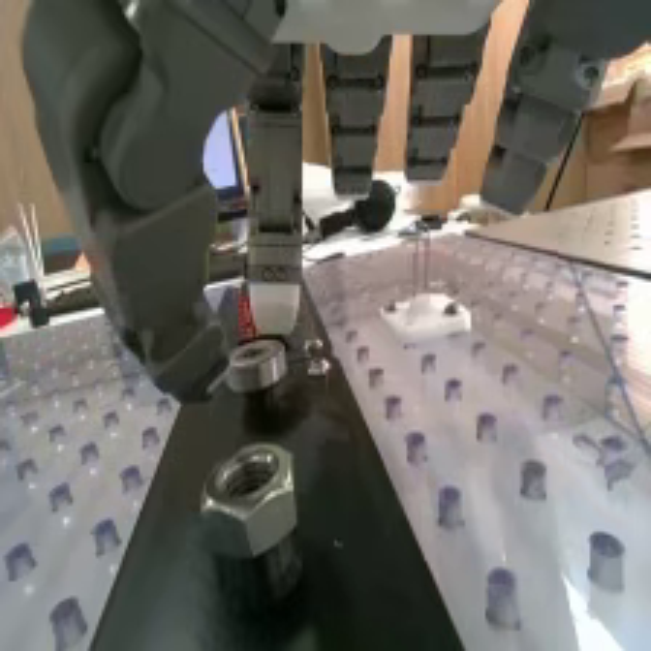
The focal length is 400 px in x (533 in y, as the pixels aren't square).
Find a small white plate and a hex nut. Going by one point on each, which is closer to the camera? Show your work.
Small white plate: pixel (417, 318), depth ≈ 20.5 cm
Hex nut: pixel (251, 524), depth ≈ 7.5 cm
Comparison: 7.5 < 20.5
Closer to the camera: hex nut
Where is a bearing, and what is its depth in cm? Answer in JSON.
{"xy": [260, 367], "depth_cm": 14.1}
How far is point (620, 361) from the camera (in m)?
0.149
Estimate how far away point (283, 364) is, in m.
0.149
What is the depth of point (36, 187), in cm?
237.3
